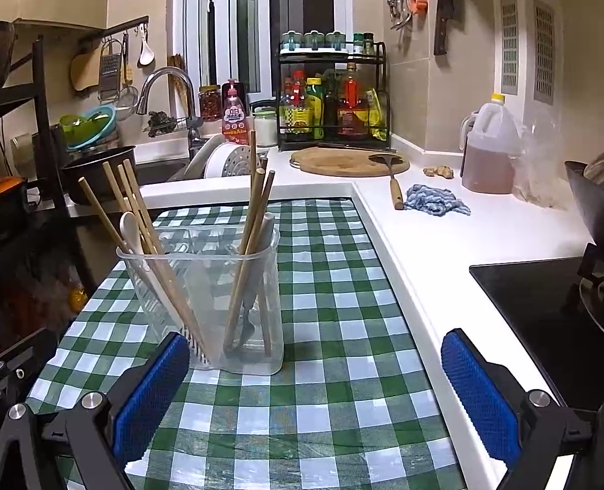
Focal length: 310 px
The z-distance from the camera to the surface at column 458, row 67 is 667 millimeters.
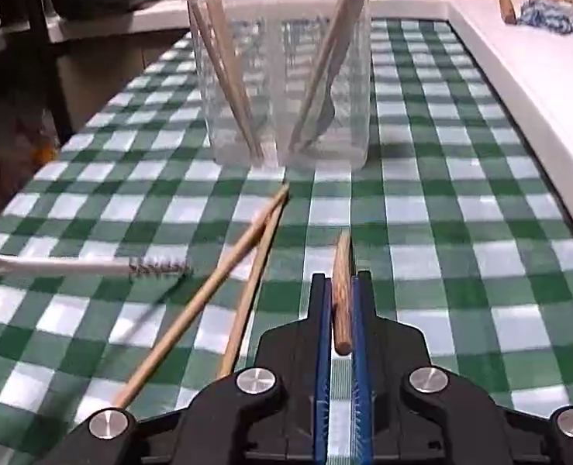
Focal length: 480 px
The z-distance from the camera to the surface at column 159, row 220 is 368 millimeters.
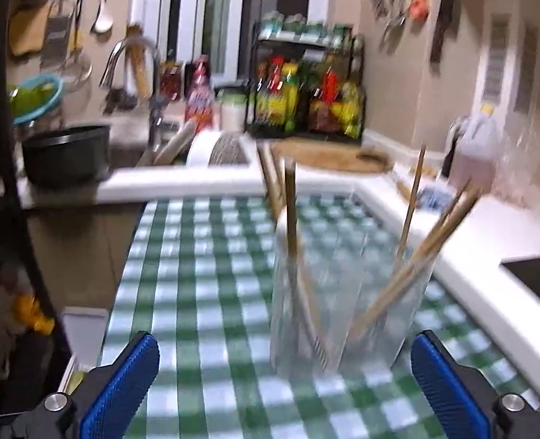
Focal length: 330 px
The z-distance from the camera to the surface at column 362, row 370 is 322 millimeters.
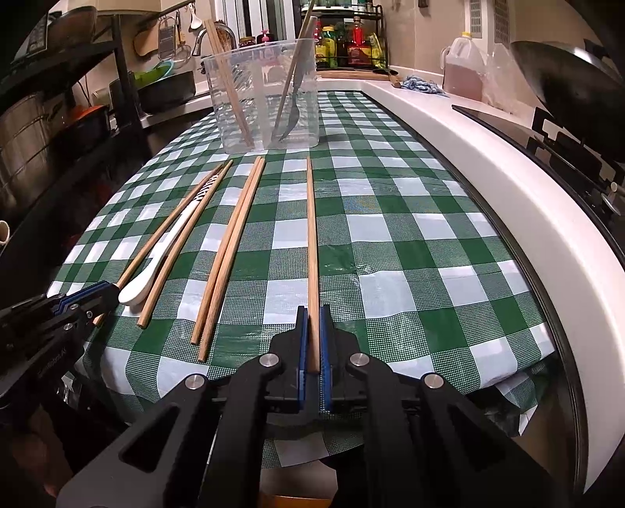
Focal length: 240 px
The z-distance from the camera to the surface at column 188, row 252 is 171 millimeters.
